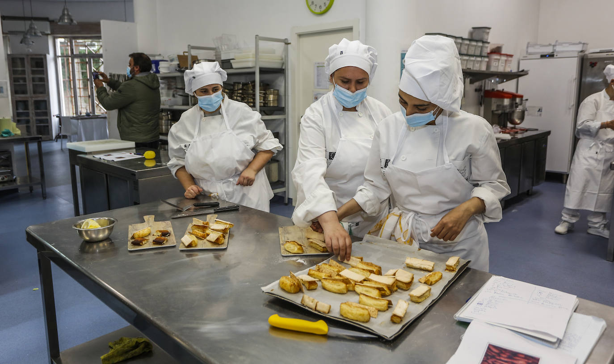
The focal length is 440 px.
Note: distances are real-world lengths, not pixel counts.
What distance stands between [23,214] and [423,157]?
5.25 meters

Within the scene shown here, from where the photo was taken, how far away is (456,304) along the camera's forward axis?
1.17 metres

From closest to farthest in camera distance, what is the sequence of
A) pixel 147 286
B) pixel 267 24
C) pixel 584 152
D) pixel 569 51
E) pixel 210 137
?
pixel 147 286, pixel 210 137, pixel 584 152, pixel 267 24, pixel 569 51

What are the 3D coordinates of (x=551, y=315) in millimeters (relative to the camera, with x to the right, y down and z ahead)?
(572, 313, 1037)

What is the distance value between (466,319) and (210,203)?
1422mm

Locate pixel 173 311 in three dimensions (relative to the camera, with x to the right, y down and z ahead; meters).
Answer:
(-0.36, 0.34, 1.18)

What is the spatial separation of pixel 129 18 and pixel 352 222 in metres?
11.3

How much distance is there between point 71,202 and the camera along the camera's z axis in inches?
230

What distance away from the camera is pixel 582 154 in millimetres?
4496

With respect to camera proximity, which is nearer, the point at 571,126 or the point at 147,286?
the point at 147,286

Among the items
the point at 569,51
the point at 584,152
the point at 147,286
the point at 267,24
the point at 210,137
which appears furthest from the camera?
the point at 569,51

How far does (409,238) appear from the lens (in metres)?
1.72

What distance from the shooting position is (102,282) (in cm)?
137

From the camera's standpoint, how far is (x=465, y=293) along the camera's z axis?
1235 mm

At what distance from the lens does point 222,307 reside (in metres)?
1.19

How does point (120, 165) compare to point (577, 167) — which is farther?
point (577, 167)

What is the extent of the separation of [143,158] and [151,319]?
3.01 metres

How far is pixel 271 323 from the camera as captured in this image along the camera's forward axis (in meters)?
1.07

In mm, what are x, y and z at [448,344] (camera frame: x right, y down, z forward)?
(319, 367, 1000)

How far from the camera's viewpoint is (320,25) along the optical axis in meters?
4.86

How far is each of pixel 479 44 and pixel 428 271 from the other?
4536mm

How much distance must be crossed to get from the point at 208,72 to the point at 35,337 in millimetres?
1832

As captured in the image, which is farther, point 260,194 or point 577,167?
point 577,167
